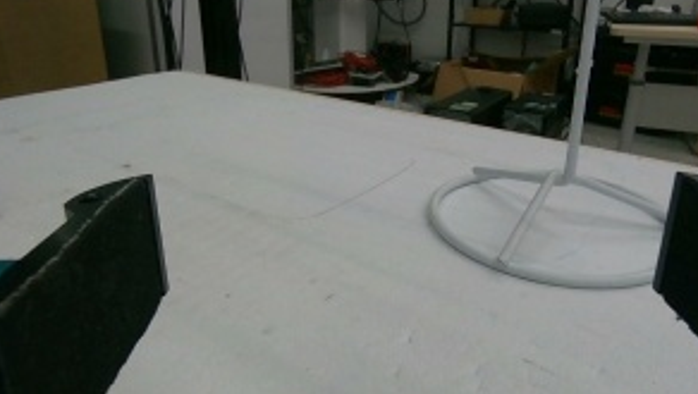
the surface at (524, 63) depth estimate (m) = 2.8
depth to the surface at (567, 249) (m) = 0.3
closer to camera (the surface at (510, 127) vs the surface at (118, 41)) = surface at (510, 127)
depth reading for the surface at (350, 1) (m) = 3.2
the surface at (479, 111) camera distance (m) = 1.7
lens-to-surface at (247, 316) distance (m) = 0.2
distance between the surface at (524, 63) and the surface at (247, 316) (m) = 2.8
